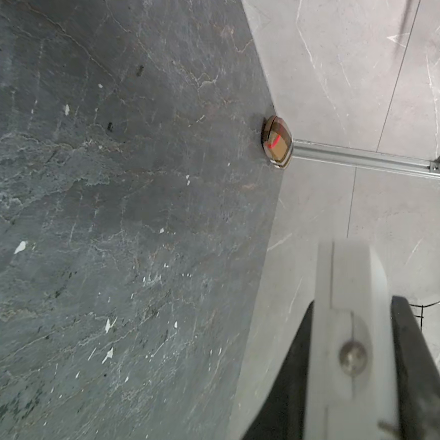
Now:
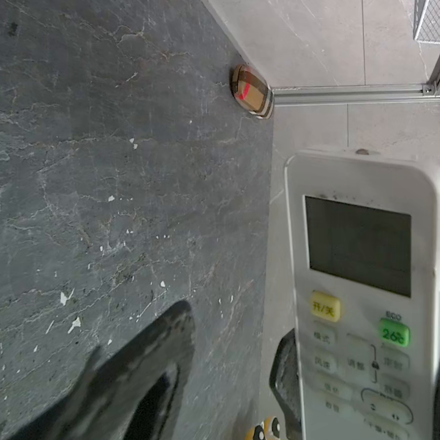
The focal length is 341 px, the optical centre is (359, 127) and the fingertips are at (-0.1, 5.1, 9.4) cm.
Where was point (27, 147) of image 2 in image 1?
[122, 174]
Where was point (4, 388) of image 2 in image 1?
[47, 412]
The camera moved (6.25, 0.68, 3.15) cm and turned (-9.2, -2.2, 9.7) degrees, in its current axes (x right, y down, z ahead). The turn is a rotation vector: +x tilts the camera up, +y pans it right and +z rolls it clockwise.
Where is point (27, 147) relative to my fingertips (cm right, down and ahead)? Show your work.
Match in image 1: (122, 174)
Lens distortion: small
Corrected for the turn = (122, 174) rotated by (9.2, 2.2, -9.7) degrees = (151, 155)
Disparity in x = 151 - 27 = 124 px
Pixels from centre = 151 - 359 = -208 px
Depth = (focal length × move right - pixels from centre × move ahead) / disparity = (341 × 6.25 - (-208) × 3.15) / 124 = (2131.25 - (-655.2)) / 124 = 2786.45 / 124 = 22.5 cm
Right of the camera = (x - centre x) × depth / focal length = (27 - 359) × 22.5 / 341 = -21.9 cm
Down from the camera = (y - centre y) × depth / focal length = (147 - 127) × 22.5 / 341 = 1.3 cm
Offset = (right, down, depth) - fingertips = (-21.9, 1.3, 22.5) - (-0.1, 5.1, 9.4) = (-21.8, -3.8, 13.1) cm
Between the fingers? no
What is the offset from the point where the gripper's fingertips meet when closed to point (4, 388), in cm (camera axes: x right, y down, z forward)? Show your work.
Match in image 1: (47, 412)
Lens distortion: small
Corrected for the turn = (47, 412) rotated by (9.2, 2.2, -9.7) degrees = (144, 362)
Disparity in x = 144 - 4 = 140 px
Pixels from centre = 144 - 359 = -215 px
Depth = (focal length × move right - pixels from centre × move ahead) / disparity = (341 × 6.25 - (-215) × 3.15) / 140 = (2131.25 - (-677.25)) / 140 = 2808.5 / 140 = 20.1 cm
Right of the camera ≈ -20.9 cm
Down from the camera ≈ 14.4 cm
Offset = (right, down, depth) - fingertips = (-20.9, 14.4, 20.1) - (-0.1, 5.1, 9.4) = (-20.8, 9.3, 10.7) cm
Between the fingers? no
